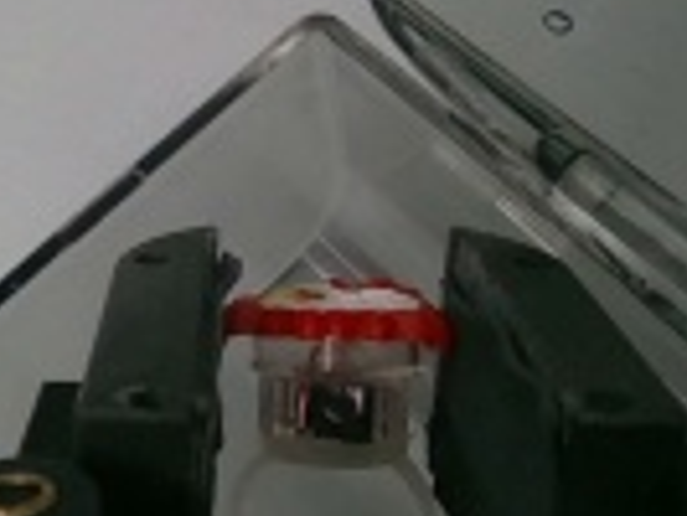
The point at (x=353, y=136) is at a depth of 6.1 inches.
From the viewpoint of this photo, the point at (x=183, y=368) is 3.1 inches away.
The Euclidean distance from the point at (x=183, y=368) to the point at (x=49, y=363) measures 3.0 inches.
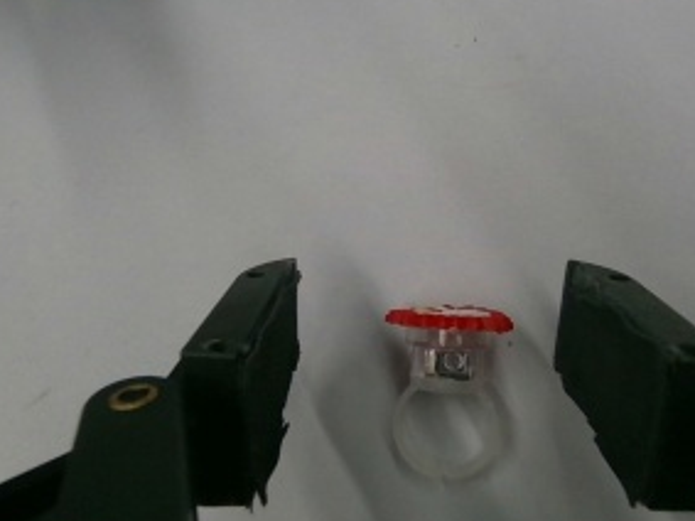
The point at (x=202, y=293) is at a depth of 5.2 inches.
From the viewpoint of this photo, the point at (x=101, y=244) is 5.6 inches away.
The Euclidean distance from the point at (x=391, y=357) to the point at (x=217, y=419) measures 2.2 inches.
